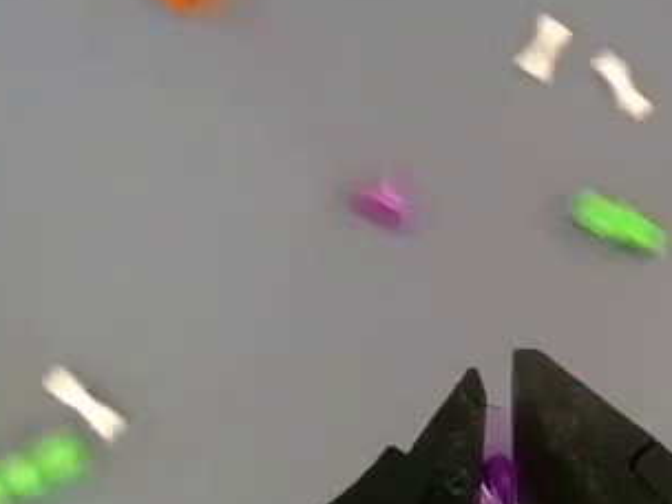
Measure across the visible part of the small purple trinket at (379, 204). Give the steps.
Real span ~ 2.1 cm
Endpoints: (352, 204), (407, 204)
Span in pixels = 407 - 352 = 55 px
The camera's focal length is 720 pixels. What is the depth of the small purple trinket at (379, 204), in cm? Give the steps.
Depth = focal length * real span / span in pixels = 720 * 2.1 / 55 = 27.5 cm
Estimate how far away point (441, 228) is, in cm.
27.2
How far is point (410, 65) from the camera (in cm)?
27.8
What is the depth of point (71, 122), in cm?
25.5
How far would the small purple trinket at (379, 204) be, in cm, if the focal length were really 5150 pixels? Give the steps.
Depth = focal length * real span / span in pixels = 5150 * 2.1 / 55 = 196.6 cm
